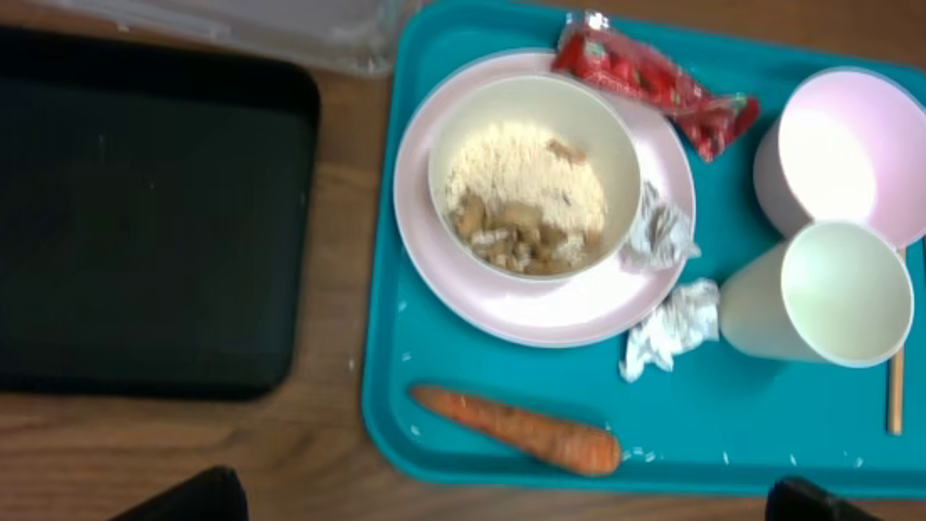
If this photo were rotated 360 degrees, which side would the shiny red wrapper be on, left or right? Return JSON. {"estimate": "right"}
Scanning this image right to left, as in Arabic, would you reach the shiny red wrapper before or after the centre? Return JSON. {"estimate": "before"}
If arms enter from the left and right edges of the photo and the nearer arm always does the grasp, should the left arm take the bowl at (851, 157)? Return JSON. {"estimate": "no"}
